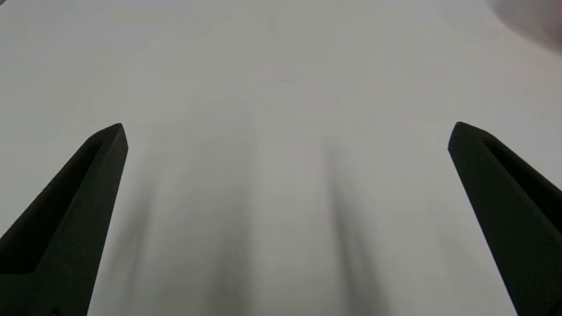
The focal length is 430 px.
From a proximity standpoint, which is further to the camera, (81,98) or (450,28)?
(450,28)

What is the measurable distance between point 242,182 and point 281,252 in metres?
0.05

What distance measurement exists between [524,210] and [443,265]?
4.77 inches

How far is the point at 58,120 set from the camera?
0.28 metres

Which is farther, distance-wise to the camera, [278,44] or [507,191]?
[278,44]

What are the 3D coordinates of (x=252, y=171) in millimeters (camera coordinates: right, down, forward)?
(-17, 8, 256)

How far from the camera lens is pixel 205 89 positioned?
1.041ft

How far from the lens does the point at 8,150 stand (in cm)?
26.1

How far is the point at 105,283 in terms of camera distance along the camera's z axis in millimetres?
199

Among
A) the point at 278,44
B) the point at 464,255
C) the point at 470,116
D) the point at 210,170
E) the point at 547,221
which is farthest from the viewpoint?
the point at 278,44

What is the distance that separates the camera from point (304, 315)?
19.1 centimetres

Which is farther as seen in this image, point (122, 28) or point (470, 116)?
point (122, 28)

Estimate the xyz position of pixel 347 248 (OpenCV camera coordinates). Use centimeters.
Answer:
(3.3, 4.6, 21.8)

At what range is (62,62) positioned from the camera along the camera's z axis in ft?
1.11

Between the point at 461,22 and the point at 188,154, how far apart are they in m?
0.30

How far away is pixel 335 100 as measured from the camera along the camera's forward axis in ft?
1.03

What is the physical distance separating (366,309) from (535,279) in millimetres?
108

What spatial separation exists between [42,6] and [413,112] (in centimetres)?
36.9

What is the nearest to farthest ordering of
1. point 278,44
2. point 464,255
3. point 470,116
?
point 464,255, point 470,116, point 278,44

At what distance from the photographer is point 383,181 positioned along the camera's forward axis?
9.97 inches

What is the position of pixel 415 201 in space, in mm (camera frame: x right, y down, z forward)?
(75, 24, 243)

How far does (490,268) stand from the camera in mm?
212

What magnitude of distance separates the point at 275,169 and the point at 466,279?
11.6 cm
